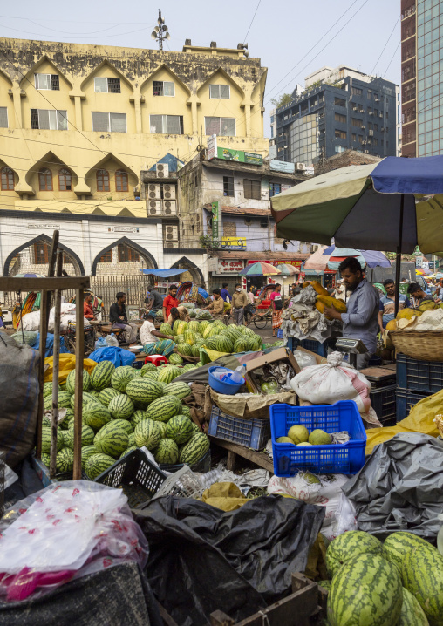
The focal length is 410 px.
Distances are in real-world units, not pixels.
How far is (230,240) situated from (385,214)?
80.8ft

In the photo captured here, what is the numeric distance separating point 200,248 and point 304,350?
85.2ft

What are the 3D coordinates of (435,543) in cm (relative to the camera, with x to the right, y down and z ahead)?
(118, 127, 228)

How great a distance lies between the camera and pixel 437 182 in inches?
122

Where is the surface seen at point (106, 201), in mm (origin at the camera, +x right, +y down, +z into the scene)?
(-9083, -8807, 32719)

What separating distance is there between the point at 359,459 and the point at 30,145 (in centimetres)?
3717

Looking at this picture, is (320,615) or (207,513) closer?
(320,615)

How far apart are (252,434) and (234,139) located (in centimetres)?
3587

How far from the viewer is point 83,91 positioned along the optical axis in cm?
3503

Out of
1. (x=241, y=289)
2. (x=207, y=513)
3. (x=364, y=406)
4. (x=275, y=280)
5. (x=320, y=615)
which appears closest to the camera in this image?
(x=320, y=615)

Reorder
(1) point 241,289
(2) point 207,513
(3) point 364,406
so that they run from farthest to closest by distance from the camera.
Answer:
(1) point 241,289
(3) point 364,406
(2) point 207,513

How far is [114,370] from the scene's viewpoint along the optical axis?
4.97m

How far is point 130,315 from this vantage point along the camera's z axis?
55.2 ft

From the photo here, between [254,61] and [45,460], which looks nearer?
[45,460]

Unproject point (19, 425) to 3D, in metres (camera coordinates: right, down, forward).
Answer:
(-1.07, 0.59, 2.19)

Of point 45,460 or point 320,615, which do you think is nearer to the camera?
point 320,615

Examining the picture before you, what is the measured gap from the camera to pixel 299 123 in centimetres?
6656

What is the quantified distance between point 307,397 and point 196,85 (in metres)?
39.4

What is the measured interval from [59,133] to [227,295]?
25448 millimetres

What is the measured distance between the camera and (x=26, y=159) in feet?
108

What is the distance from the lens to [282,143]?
232ft

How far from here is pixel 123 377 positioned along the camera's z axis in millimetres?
4711

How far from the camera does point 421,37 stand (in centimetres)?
4838
